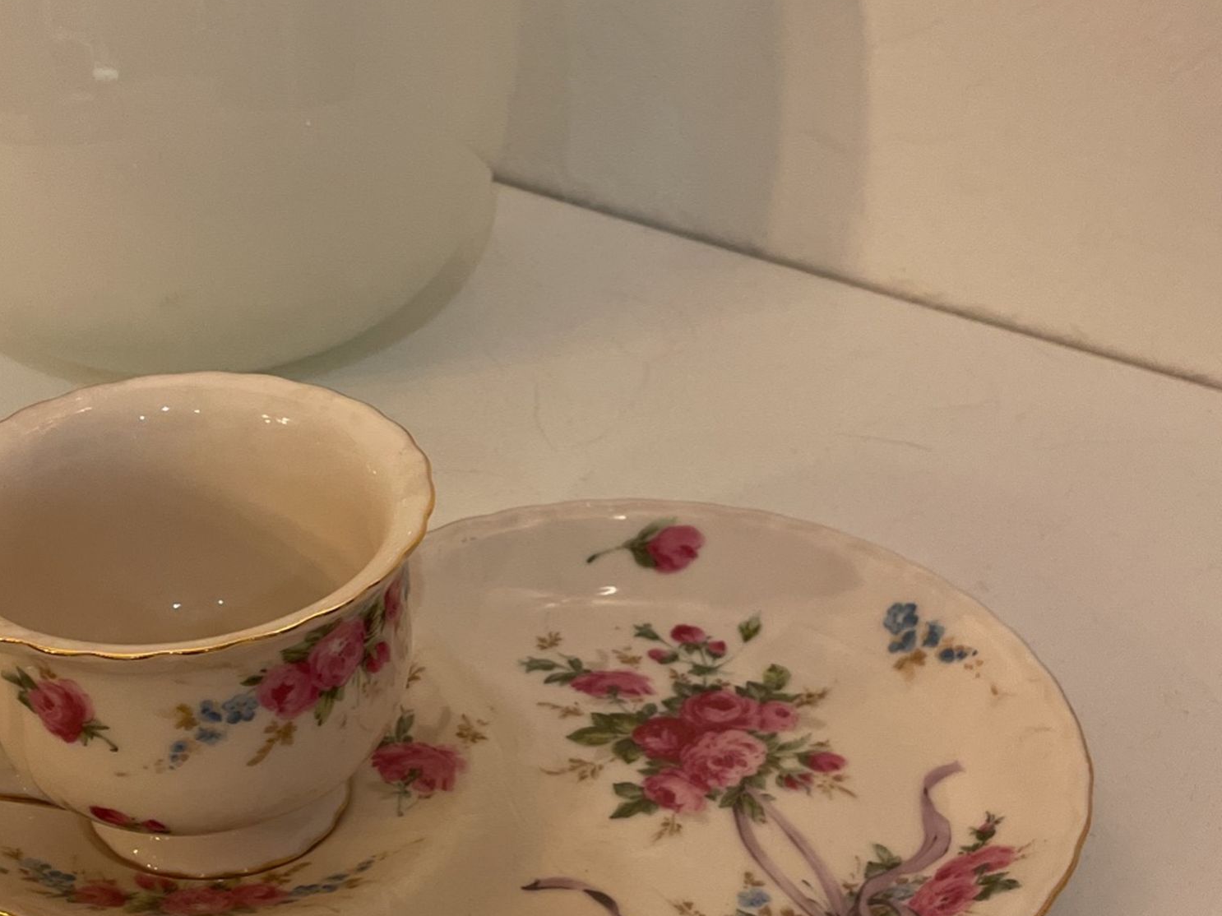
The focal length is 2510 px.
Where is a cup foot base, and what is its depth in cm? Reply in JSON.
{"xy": [228, 844], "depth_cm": 41.3}
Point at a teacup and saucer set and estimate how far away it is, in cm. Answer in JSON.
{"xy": [444, 724], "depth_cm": 44.2}
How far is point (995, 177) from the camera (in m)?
0.557
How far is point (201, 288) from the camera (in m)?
0.498
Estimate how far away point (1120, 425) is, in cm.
53.8
